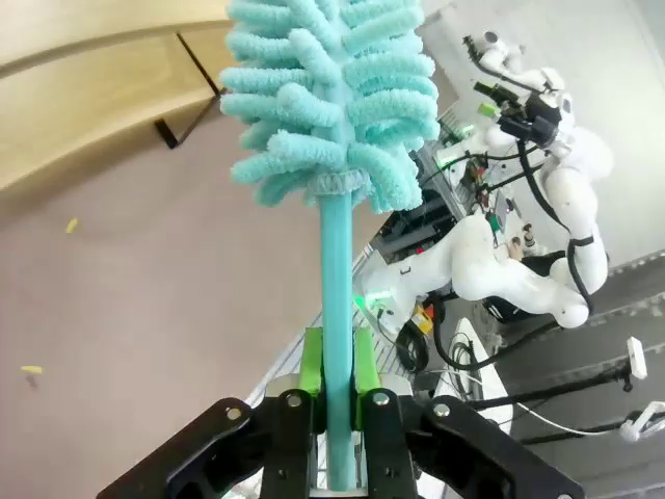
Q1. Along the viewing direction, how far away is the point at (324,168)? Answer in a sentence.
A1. In camera coordinates, the point at (324,168) has a depth of 110 millimetres.

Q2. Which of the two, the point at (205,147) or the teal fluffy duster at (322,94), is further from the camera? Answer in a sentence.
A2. Comparing how far the point at (205,147) and the teal fluffy duster at (322,94) are from the camera, the farther is the point at (205,147).

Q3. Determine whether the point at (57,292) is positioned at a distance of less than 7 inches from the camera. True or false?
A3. False

